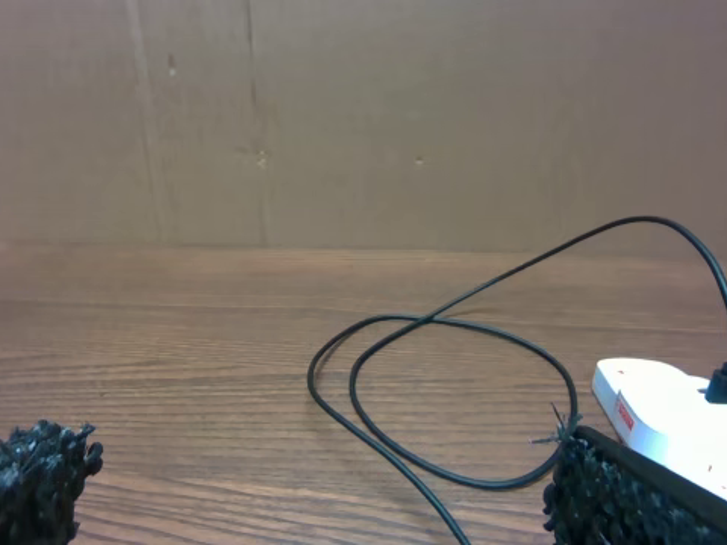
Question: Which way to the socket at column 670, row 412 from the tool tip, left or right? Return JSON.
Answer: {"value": "right"}

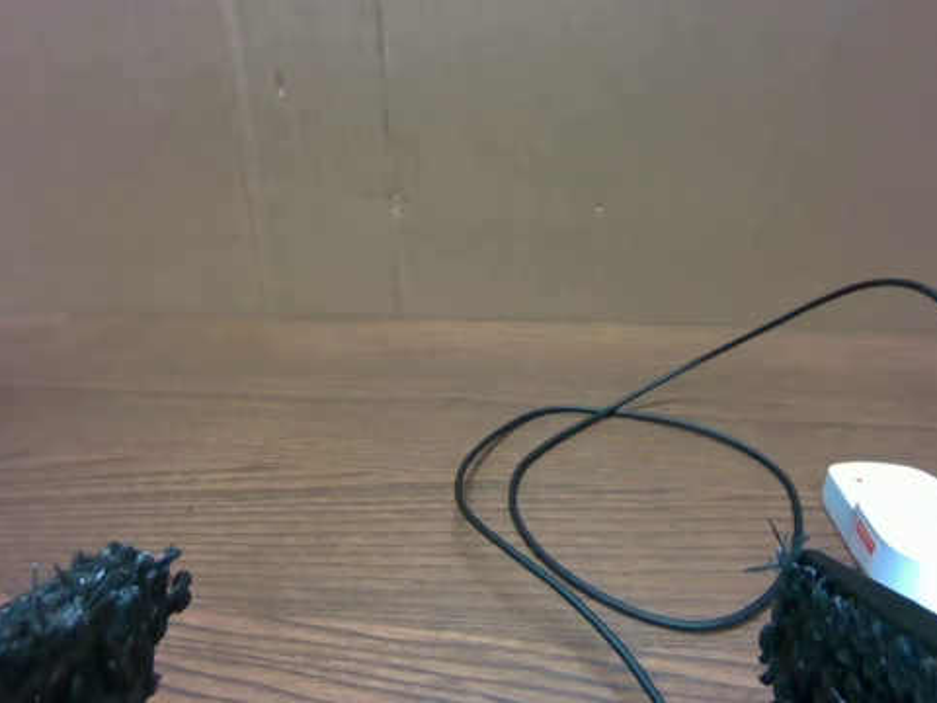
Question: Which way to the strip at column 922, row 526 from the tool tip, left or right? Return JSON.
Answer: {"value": "right"}

